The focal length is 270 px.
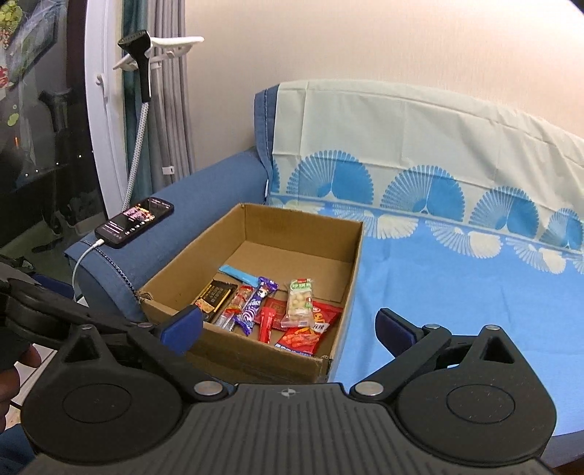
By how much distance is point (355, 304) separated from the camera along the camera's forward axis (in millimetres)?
521

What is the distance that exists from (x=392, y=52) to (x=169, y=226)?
876mm

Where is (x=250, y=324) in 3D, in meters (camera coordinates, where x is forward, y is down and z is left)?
(0.425, 0.128, 0.063)

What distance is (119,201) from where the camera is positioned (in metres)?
1.091

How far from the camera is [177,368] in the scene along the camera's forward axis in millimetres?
64

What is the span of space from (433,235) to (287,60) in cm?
79.2

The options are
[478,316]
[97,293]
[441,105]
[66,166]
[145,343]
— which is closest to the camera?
[145,343]

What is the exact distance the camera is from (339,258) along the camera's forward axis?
0.594 meters

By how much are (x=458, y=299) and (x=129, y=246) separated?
658mm

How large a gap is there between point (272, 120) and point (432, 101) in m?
0.512

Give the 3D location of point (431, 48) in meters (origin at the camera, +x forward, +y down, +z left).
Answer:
(0.654, -0.661, -0.478)

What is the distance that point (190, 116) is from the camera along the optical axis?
109.4cm

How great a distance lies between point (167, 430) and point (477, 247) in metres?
0.858

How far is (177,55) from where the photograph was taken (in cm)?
67.3

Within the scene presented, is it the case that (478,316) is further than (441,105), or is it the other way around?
(441,105)

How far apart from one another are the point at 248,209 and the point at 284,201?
0.287 metres

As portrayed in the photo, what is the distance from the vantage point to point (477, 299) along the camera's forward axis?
19.85 inches

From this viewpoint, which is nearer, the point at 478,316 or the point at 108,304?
the point at 108,304

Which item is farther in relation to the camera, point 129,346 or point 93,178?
point 93,178

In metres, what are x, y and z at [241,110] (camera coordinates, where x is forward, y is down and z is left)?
(1.011, -0.547, 0.197)

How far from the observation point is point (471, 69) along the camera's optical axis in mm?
633

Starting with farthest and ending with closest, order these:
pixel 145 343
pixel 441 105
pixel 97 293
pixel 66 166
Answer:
pixel 66 166
pixel 441 105
pixel 97 293
pixel 145 343

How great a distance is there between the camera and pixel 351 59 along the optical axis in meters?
0.774
